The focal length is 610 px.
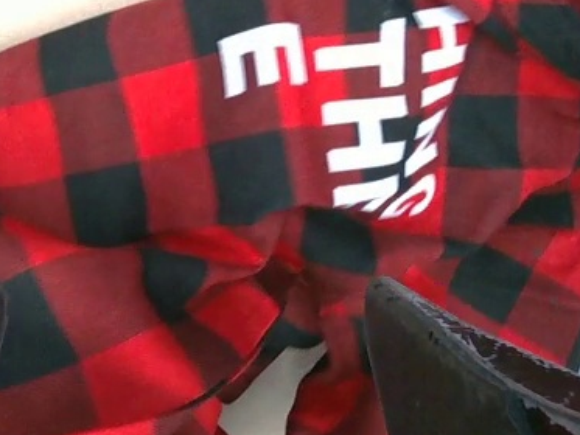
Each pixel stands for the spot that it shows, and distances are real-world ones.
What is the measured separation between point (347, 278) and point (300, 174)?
0.065m

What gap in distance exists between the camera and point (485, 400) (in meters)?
0.090

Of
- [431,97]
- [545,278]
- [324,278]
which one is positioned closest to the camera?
[431,97]

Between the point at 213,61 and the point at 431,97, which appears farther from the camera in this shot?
the point at 431,97

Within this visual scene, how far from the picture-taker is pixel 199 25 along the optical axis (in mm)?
254

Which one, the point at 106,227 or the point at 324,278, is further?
the point at 324,278

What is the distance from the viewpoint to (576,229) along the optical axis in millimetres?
339

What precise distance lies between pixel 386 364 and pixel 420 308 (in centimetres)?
2.1

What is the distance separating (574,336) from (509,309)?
0.037 meters

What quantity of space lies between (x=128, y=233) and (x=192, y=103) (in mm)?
67

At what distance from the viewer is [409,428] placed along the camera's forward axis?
0.403 feet

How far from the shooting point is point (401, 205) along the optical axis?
0.300 metres

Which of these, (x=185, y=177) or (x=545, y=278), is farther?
(x=545, y=278)

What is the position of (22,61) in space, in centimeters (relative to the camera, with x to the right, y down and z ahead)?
(-12.2, -7.1, 26.0)

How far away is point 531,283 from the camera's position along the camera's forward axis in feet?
1.094

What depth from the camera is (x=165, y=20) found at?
0.254 m

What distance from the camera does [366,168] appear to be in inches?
10.97

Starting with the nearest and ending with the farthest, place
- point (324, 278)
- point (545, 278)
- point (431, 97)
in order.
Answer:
point (431, 97) → point (324, 278) → point (545, 278)

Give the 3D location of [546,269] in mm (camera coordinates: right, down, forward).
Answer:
(134, 27, 336)

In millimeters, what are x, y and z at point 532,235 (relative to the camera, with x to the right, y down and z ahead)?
(129, 9, 342)

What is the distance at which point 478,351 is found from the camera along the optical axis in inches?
3.97

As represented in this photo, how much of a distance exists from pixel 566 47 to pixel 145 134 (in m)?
0.202

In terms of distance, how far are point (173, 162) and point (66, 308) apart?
0.256ft
